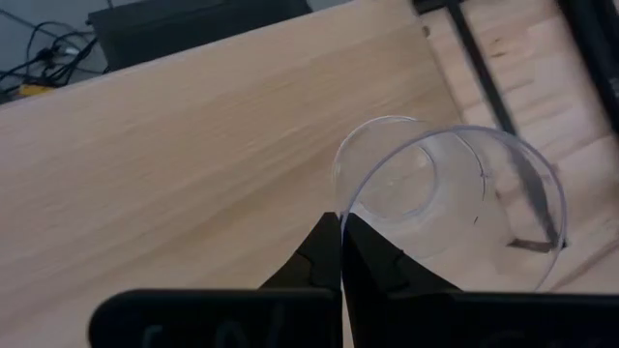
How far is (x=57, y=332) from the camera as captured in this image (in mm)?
156

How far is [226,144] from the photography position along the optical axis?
18.4 centimetres

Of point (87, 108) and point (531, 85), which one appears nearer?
point (87, 108)

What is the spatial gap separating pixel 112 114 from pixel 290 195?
10.9cm

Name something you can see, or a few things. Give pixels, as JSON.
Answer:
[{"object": "small clear cup", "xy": [445, 197]}]

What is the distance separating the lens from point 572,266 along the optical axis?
0.42 m

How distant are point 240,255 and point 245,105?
0.09 meters

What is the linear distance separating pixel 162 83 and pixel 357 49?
0.410 feet

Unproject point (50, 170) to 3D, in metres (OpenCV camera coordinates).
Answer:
(-0.136, -0.003, 0.162)

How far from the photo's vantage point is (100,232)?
164mm

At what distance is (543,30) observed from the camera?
45.1cm

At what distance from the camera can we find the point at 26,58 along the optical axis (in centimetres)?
100.5

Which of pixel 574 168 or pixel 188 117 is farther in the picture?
pixel 574 168

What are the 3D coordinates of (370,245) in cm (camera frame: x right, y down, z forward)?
(1.5, 1.7, 8.0)

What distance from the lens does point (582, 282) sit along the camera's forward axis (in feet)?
1.38

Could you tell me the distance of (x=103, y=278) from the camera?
0.535ft

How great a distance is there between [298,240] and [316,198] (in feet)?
0.09

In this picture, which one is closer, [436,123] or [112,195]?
[112,195]
